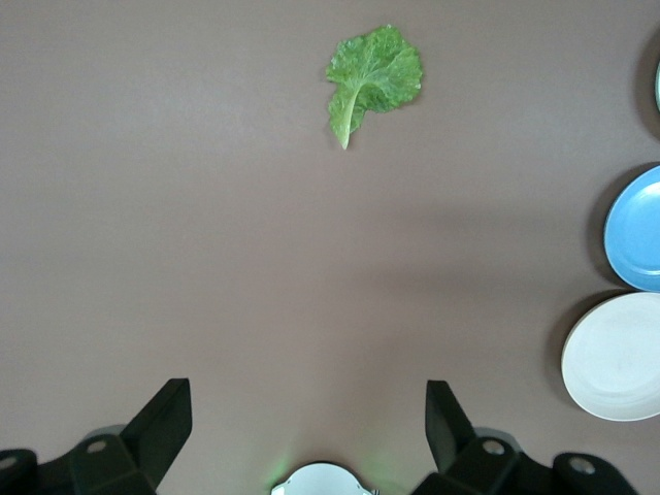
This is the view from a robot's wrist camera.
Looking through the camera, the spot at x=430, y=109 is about 58 cm away.
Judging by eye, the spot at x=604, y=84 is 56 cm from the camera.
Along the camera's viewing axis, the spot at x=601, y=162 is 59 cm out.
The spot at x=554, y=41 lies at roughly 55 cm from the camera.
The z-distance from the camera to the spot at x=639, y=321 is 63 cm.
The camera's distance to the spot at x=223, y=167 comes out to 60 cm.
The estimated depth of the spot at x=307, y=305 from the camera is 65 cm.
